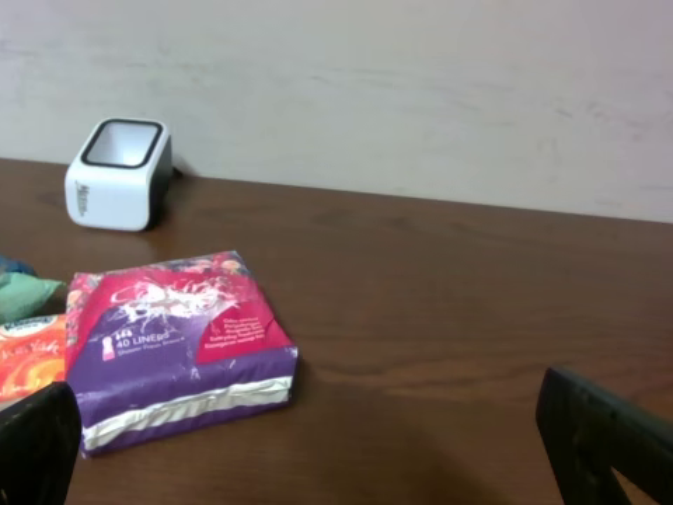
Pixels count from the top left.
From the viewpoint of this photo, the spot at pixel (257,215) is 0.532 m away.
Of the pair the spot at pixel (69,400) and the spot at pixel (592,267), the one farther out is the spot at pixel (592,267).
The spot at pixel (656,469) is at a depth of 0.066 m.
Seen from the camera, the spot at pixel (168,42) lies at a depth of 0.520 m.
